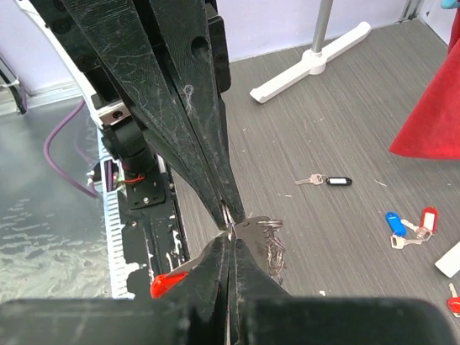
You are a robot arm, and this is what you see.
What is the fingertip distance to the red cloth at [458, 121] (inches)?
About 16.5 inches.
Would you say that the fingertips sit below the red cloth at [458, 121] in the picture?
Yes.
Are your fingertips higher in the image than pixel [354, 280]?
Yes.
